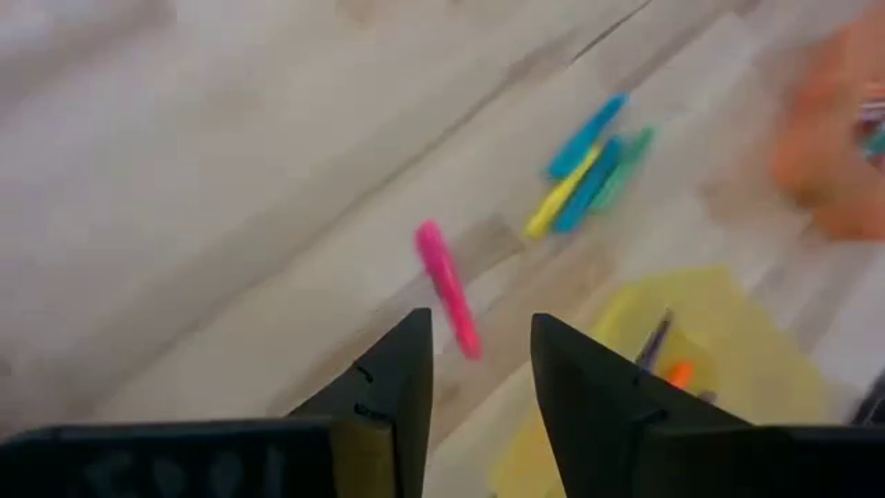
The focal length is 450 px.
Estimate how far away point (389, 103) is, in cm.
27.7
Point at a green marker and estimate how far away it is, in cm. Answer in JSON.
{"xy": [638, 145], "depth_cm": 32.1}
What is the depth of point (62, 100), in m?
0.233
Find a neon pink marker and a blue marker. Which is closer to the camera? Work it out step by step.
Neon pink marker: pixel (434, 253), depth: about 27.2 cm
Blue marker: pixel (575, 147), depth: about 30.4 cm
Compare the depths: 27.2 < 30.4
Closer to the camera: neon pink marker
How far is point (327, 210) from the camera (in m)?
0.262
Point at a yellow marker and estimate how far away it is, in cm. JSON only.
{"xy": [539, 223], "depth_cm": 29.2}
